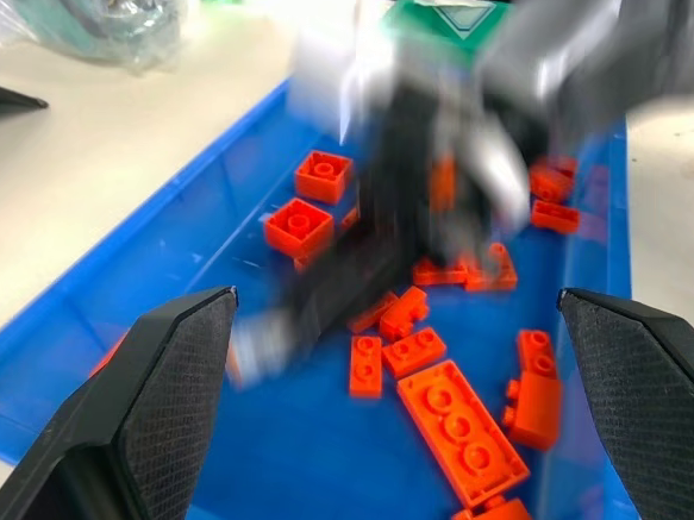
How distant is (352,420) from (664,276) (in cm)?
21.8

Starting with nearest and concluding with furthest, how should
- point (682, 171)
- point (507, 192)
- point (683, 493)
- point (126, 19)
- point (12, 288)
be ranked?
point (683, 493)
point (507, 192)
point (12, 288)
point (682, 171)
point (126, 19)

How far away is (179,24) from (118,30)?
6.9 cm

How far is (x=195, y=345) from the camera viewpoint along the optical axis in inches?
3.15

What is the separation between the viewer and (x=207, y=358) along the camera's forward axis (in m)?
0.085

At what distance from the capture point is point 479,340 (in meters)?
0.241

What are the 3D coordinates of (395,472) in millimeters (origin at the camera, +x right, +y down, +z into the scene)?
(21, 91, 197)

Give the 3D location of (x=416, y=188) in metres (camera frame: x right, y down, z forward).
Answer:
(0.024, -0.025, 0.164)

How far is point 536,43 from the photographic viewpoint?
0.589 ft

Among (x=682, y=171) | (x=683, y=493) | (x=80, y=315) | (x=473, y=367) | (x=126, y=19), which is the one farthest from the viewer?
(x=126, y=19)

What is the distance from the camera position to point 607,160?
27.8cm

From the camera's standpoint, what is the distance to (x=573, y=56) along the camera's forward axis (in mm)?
170

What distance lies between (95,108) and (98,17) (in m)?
0.088

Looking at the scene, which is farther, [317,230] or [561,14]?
[317,230]

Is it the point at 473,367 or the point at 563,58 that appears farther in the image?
the point at 473,367

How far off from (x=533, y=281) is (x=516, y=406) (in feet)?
0.294

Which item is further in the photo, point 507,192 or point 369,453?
point 369,453

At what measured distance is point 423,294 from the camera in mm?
249

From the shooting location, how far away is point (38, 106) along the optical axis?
401 mm

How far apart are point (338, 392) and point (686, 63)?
19.9 centimetres

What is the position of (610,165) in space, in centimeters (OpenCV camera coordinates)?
(15.3, -5.5, 26.9)

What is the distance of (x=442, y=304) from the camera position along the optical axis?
25.8 centimetres

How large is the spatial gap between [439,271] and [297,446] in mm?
121
